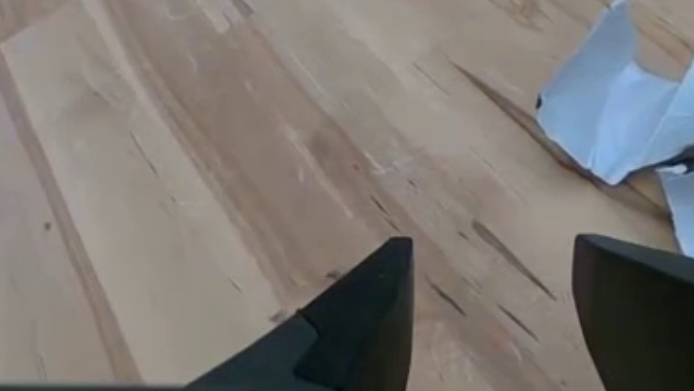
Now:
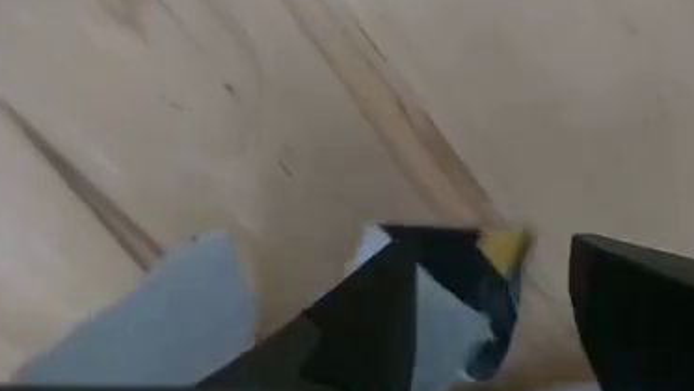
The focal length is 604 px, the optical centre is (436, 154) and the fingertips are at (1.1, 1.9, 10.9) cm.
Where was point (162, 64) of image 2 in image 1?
[547, 40]
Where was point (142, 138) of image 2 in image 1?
[536, 74]
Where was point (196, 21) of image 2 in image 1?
[562, 20]
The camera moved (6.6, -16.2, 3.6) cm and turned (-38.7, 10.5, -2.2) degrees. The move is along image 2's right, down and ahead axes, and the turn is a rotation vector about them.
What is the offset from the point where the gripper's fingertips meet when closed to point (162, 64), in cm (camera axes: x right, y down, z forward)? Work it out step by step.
Same point in image 1: (547, 40)
Lens distortion: small
With the camera's turn undone = (547, 40) rotated by (38.7, -10.5, 2.2) degrees = (474, -534)
Disparity in y = -534 - 64 = -598 px
Pixels from centre = -534 - 154 = -688 px
Depth = (focal length · move down - pixels from centre · move ahead) / disparity = (604 · (-16.2) - (-688) · 3.6) / (-598) = (-9784.8 - (-2476.8)) / (-598) = -7308 / (-598) = 12.2 cm
Right of the camera = (x - centre x) · depth / focal length = (162 - 436) · 12.2 / 604 = -5.5 cm
Down from the camera = (y - centre y) · depth / focal length = (64 - 154) · 12.2 / 604 = -1.8 cm
Offset = (right, down, depth) - fingertips = (-5.5, -1.8, 12.2) - (1.1, 1.9, 10.9) = (-6.6, -3.7, 1.3) cm
Is that point where the fingertips would close? no
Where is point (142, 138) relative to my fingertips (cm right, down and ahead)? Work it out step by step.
Same point in image 1: (536, 74)
Lens distortion: small
With the camera's turn undone = (536, 74) rotated by (38.7, -10.5, 2.2) degrees = (452, -466)
Disparity in y = -466 - 138 = -604 px
Pixels from centre = -466 - 154 = -620 px
Depth = (focal length · move down - pixels from centre · move ahead) / disparity = (604 · (-16.2) - (-620) · 3.6) / (-604) = (-9784.8 - (-2232)) / (-604) = -7552.8 / (-604) = 12.5 cm
Right of the camera = (x - centre x) · depth / focal length = (142 - 436) · 12.5 / 604 = -6.1 cm
Down from the camera = (y - centre y) · depth / focal length = (138 - 154) · 12.5 / 604 = -0.3 cm
Offset = (right, down, depth) - fingertips = (-6.1, -0.3, 12.5) - (1.1, 1.9, 10.9) = (-7.2, -2.2, 1.6) cm
Is that point where the fingertips would close? no
